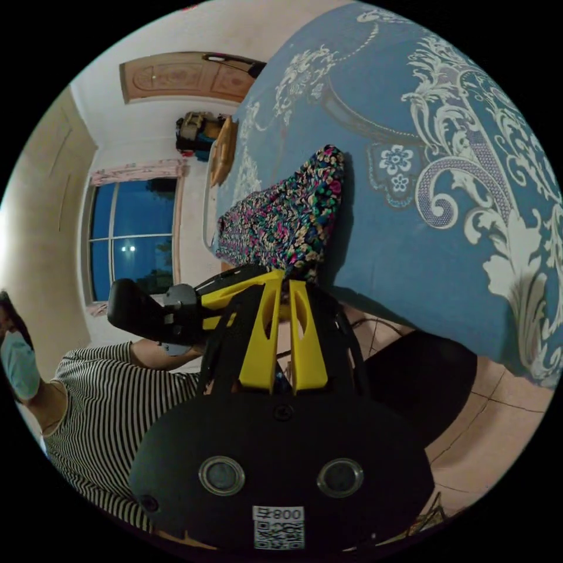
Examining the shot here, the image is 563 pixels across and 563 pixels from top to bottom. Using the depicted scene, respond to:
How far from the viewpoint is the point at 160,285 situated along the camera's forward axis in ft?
14.086

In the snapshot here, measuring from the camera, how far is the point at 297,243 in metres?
0.313

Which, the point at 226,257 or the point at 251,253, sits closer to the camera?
the point at 251,253

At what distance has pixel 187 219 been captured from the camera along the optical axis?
12.926ft

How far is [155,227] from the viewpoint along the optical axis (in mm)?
3786

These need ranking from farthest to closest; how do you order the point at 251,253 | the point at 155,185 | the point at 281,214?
1. the point at 155,185
2. the point at 251,253
3. the point at 281,214

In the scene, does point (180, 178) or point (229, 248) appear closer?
point (229, 248)

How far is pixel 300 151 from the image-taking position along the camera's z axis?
38.7 centimetres

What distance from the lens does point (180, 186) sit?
141.18 inches

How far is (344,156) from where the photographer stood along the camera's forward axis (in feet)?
0.868

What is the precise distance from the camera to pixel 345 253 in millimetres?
299

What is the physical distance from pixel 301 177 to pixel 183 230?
482.2 cm

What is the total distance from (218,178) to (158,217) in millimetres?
4060

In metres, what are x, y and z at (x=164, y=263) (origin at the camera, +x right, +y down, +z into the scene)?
(-3.623, -0.721, 4.183)

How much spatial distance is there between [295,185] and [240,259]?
50.5 cm

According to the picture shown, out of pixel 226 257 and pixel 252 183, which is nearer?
pixel 252 183

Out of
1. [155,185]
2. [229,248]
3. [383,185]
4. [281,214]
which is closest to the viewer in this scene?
[383,185]

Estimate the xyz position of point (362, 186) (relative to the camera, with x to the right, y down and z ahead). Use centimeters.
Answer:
(14.1, -18.0, 24.5)

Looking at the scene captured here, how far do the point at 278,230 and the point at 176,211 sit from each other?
4866 mm

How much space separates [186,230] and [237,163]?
3966 millimetres

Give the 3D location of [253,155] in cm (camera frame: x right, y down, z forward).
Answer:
(-16.9, -70.9, 71.4)

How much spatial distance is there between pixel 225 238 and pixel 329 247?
2.901 feet

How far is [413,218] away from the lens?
0.178 meters
